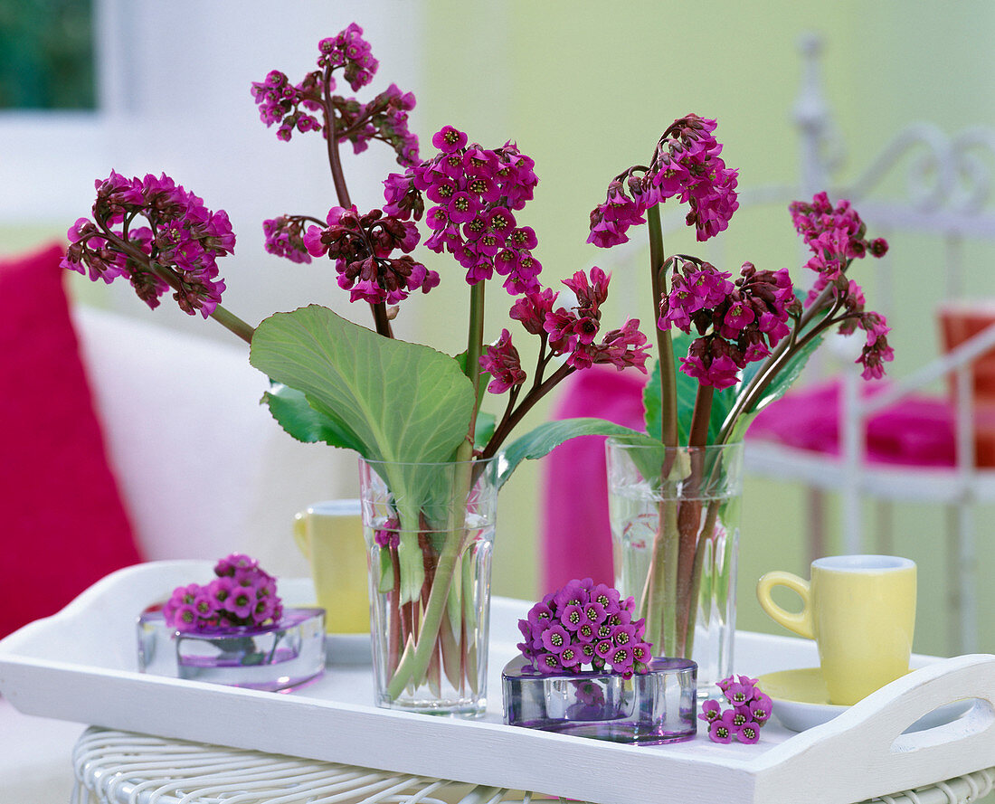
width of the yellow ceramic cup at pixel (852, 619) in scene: 6 cm.
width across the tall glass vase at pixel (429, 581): 6 cm.
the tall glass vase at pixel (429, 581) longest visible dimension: 13 cm.
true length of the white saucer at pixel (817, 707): 11 cm.
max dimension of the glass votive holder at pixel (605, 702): 10 cm.
